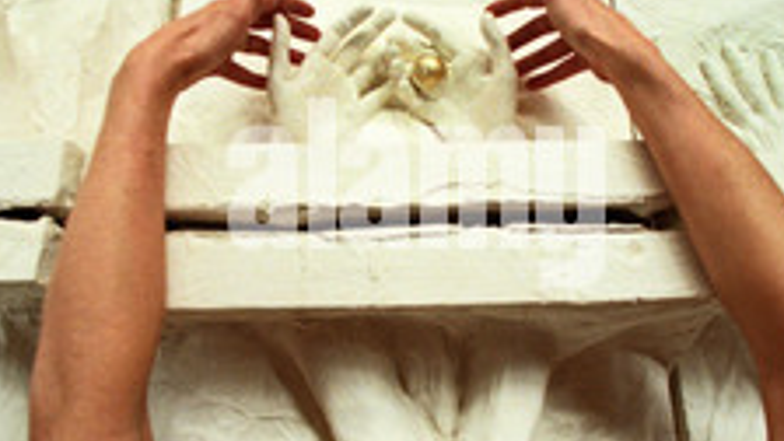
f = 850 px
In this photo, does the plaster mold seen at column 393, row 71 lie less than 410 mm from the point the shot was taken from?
nope
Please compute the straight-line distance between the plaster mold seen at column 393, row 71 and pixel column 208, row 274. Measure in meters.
I get 0.307 m.
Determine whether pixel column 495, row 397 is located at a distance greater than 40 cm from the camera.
yep
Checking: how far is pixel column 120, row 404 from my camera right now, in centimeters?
I'd say 59.8 cm.
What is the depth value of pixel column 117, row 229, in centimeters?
About 63.6 cm.
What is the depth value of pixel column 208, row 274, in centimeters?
67.8 cm.
